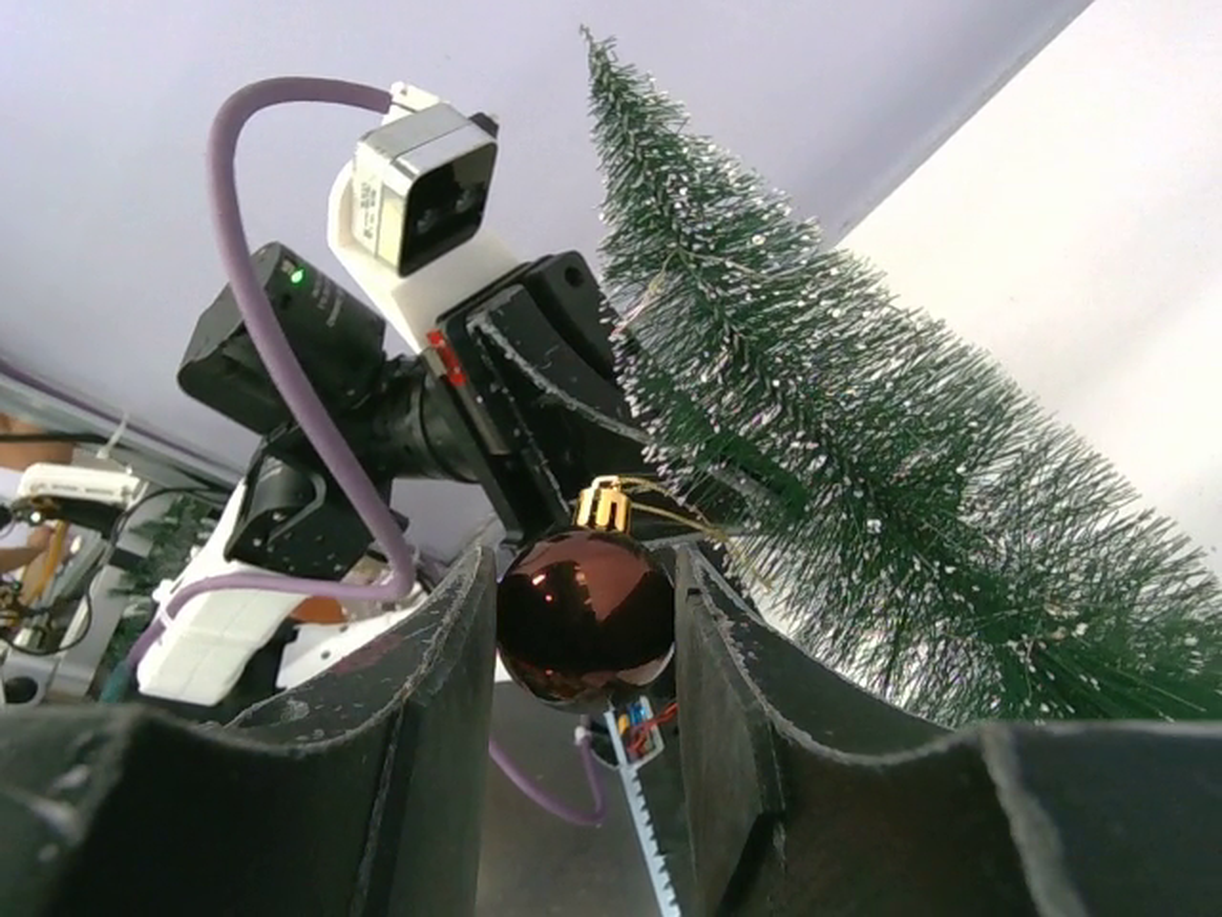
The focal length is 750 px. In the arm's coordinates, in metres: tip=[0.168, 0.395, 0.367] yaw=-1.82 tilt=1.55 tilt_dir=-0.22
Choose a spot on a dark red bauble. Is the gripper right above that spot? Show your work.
Dark red bauble: at (583, 597)
Where the gripper would land: (592, 566)
Gap right in the image ~ 0.004 m
Gap up in the image ~ -0.011 m
Image right, in the arm's axes = (cos(yaw), sin(yaw)) = (cos(-1.82), sin(-1.82)) = (-0.247, -0.969)
Image up, in the arm's axes = (-sin(yaw), cos(yaw)) = (0.969, -0.247)
Move = gap right * image right + gap up * image up = 0.004 * (-0.247, -0.969) + (-0.011) * (0.969, -0.247) = (-0.012, -0.001) m
New position = tip + move = (0.168, 0.395) + (-0.012, -0.001) = (0.156, 0.394) m
Distance to move = sqrt((-0.012)**2 + (-0.001)**2) = 0.012 m
Lined up (within 0.02 m)? 0.012 < 0.02, so yes
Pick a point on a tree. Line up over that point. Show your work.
Tree: at (944, 545)
Where the gripper would land: (592, 566)
Gap right in the image ~ 0.047 m
Gap up in the image ~ 0.022 m
Image right, in the arm's axes = (cos(yaw), sin(yaw)) = (cos(-1.82), sin(-1.82)) = (-0.247, -0.969)
Image up, in the arm's axes = (-sin(yaw), cos(yaw)) = (0.969, -0.247)
Move = gap right * image right + gap up * image up = 0.047 * (-0.247, -0.969) + 0.022 * (0.969, -0.247) = (0.010, -0.051) m
New position = tip + move = (0.168, 0.395) + (0.010, -0.051) = (0.178, 0.344) m
Distance to move = sqrt(0.010**2 + (-0.051)**2) = 0.052 m
Lined up before the move (within 0.02 m)? 0.052 >= 0.02, so no
